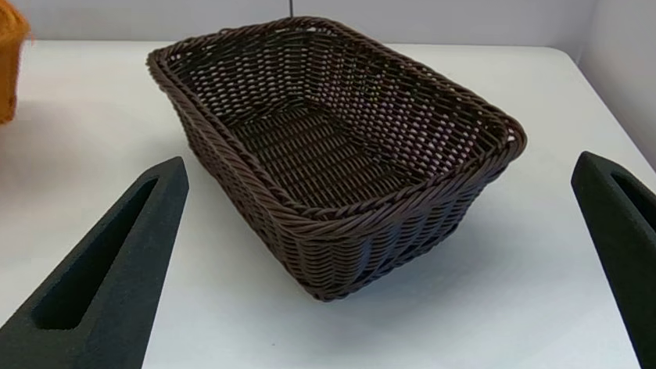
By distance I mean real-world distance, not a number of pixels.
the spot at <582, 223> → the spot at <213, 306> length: 29.0 centimetres
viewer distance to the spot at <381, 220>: 27.8 centimetres
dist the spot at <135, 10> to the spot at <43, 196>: 34.7 centimetres
